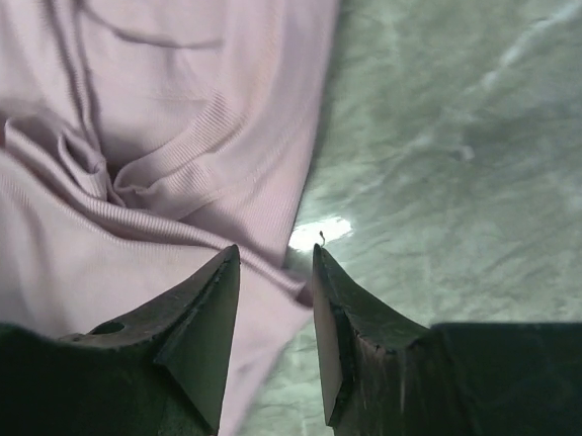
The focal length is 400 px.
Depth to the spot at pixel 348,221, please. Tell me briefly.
20.2cm.
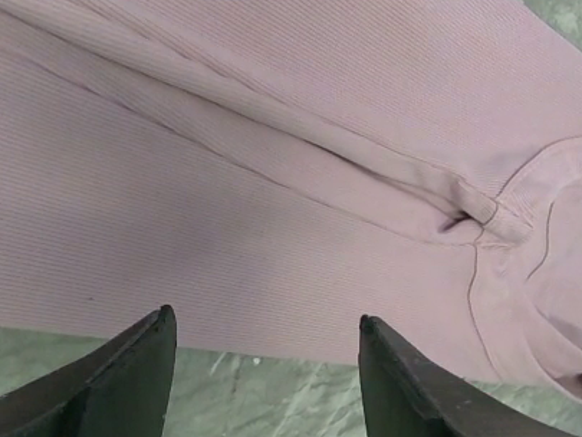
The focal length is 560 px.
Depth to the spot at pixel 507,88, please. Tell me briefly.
29.4cm.
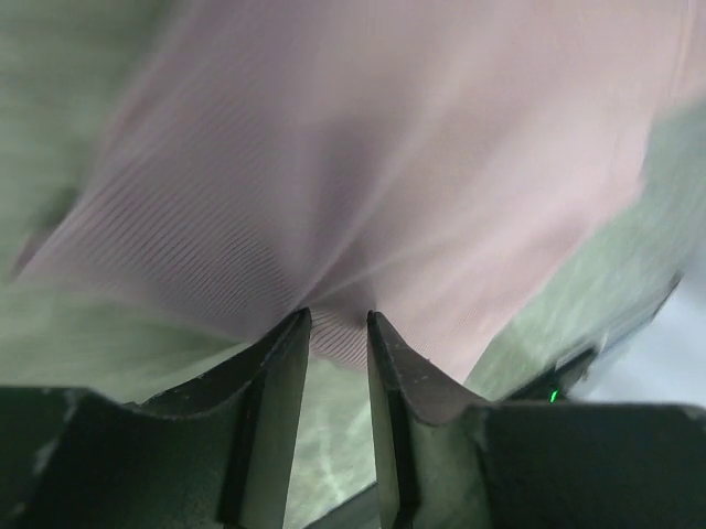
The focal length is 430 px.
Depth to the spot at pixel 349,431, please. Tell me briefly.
24.2cm.
